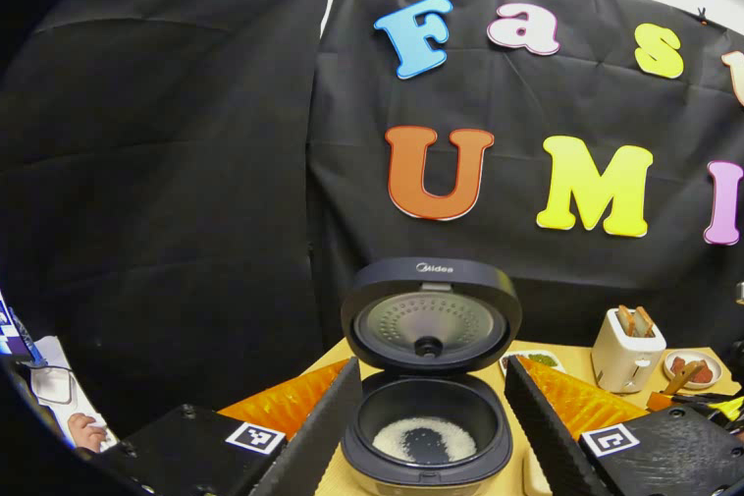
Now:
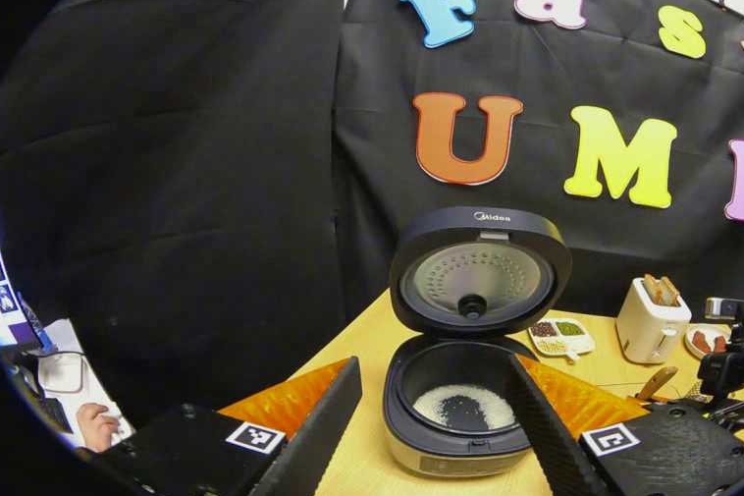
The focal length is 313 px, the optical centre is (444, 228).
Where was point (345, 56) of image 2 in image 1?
[320, 87]
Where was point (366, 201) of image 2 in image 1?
[340, 234]
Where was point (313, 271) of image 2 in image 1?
[290, 302]
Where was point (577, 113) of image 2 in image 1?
[549, 144]
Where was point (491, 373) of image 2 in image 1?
[454, 407]
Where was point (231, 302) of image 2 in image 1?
[209, 330]
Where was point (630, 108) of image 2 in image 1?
[604, 135]
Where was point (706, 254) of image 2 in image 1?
[684, 280]
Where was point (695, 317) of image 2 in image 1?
[672, 345]
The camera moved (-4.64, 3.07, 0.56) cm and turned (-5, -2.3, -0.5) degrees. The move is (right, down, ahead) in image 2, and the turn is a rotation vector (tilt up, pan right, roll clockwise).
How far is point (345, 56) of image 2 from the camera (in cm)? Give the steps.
In image 1: (320, 87)
Lens distortion: too large to triangulate
Depth by eye ≈ 83.0 cm
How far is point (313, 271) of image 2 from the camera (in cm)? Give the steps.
In image 1: (290, 302)
Lens distortion: too large to triangulate
Depth by eye ≈ 95.7 cm
